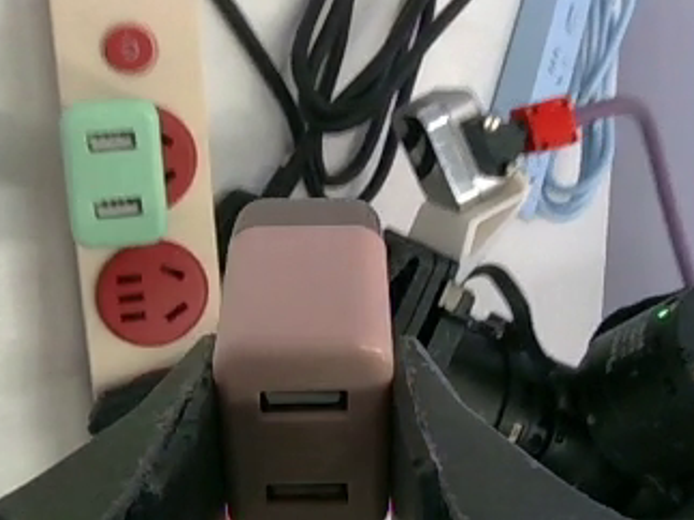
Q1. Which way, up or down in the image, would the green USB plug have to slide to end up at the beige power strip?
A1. up

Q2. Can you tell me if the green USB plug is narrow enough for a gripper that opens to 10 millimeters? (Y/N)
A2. N.

